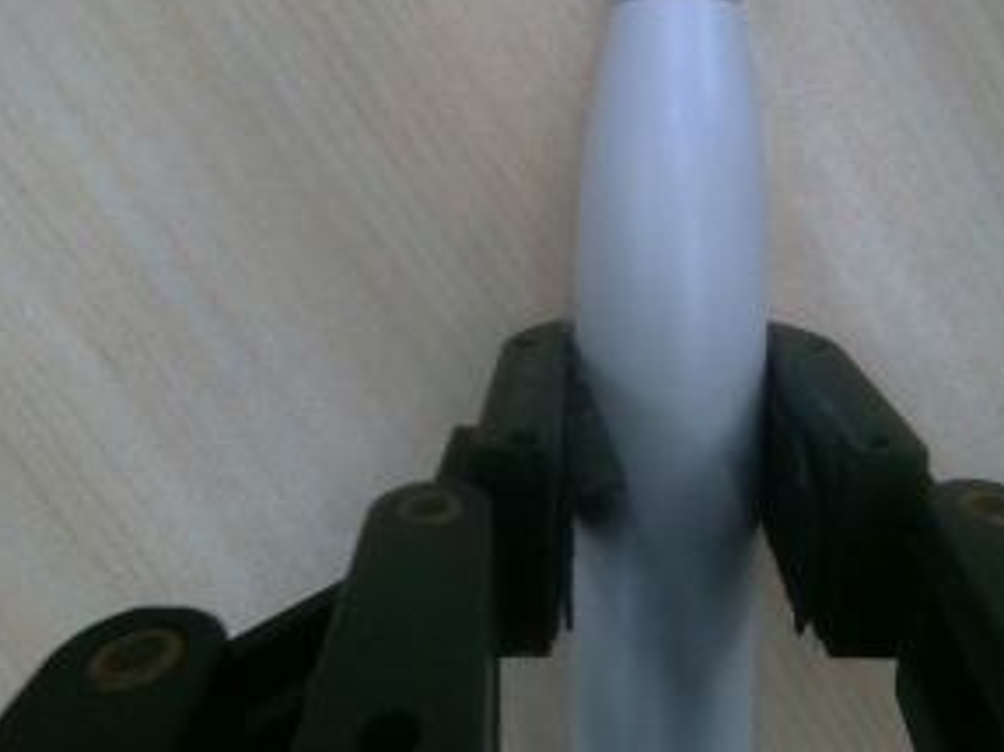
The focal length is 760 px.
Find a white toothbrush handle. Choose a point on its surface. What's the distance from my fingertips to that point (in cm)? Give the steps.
Where the fingertips would meet: at (653, 376), depth ≈ 11.2 cm
White toothbrush handle: at (676, 302), depth ≈ 8.2 cm
Forward = object depth - fingertip depth = 8.2 - 11.2 = -3.0 cm
Right of the fingertips ≈ 0.0 cm
Down from the fingertips ≈ -1.0 cm
Total distance = sqrt(forward^2 + right^2 + down^2) = sqrt((-3.0)^2 + 0.0^2 + (-1.0)^2) = 3.2 cm
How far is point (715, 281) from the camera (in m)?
0.082
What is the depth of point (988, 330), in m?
0.117
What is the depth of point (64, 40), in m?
0.107
